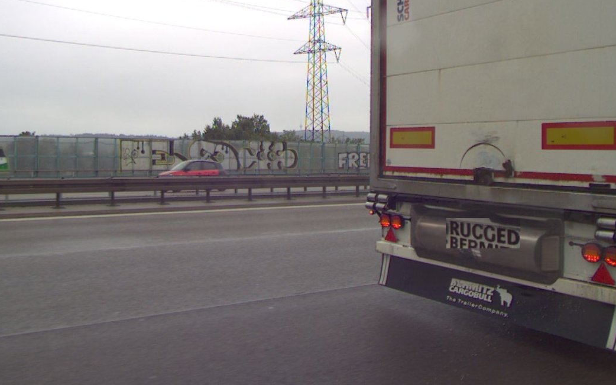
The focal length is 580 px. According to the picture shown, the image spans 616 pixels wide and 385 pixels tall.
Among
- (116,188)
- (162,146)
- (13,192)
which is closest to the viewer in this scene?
(13,192)

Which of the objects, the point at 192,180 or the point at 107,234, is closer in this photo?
the point at 107,234

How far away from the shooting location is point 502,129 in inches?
143

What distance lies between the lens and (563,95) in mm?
3505

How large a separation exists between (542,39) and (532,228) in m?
1.07

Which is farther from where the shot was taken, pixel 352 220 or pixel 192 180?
pixel 192 180

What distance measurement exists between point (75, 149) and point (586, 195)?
32327mm

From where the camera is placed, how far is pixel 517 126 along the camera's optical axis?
3.55 meters

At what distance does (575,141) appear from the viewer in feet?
12.2

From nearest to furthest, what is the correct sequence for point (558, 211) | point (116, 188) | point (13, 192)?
point (558, 211)
point (13, 192)
point (116, 188)

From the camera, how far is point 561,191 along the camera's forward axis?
3.64 metres

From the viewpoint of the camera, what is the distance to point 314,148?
484 cm

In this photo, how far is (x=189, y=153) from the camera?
37017 millimetres

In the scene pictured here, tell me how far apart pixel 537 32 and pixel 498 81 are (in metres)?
0.34

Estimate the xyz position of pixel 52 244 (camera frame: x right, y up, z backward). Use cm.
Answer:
(-347, -69, -760)

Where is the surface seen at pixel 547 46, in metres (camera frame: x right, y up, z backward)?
(1.36, 0.81, -3.53)

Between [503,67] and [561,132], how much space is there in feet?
1.59

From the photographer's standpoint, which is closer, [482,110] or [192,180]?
[482,110]

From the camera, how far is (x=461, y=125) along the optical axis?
378 cm

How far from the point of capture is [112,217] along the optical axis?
34.5ft

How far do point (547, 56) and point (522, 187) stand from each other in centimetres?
74

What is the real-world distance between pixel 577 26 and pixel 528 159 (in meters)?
0.79

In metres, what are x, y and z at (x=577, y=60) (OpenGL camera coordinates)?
(1.55, 0.75, -3.61)
